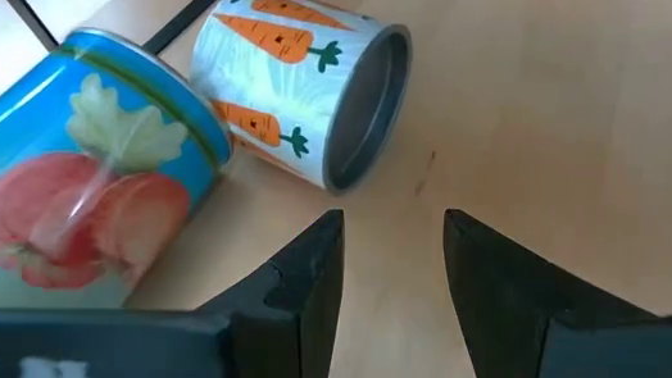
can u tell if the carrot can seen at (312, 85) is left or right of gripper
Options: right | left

left

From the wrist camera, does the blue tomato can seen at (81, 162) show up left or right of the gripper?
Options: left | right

left

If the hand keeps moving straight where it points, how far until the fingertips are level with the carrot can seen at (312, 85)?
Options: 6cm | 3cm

3cm

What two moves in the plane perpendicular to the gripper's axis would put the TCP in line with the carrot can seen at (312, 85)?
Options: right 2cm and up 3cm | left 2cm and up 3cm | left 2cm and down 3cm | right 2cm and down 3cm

left 2cm and up 3cm

